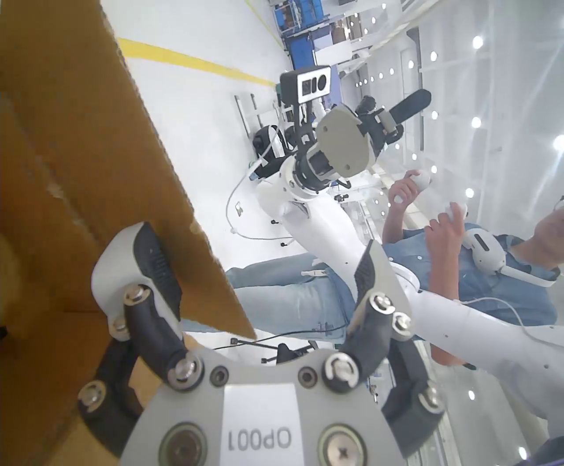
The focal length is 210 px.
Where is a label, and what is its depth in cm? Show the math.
Pixel: (261, 431)
Opposite edges: (222, 424), (300, 424)
Size in the image = 300 - 222 = 78 px
True size ≈ 2.0 cm
Depth = focal length · true size / size in the image = 210 · 2.0 / 78 = 5.4 cm
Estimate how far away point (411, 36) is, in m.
4.676
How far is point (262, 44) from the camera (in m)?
3.972
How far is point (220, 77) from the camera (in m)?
2.221
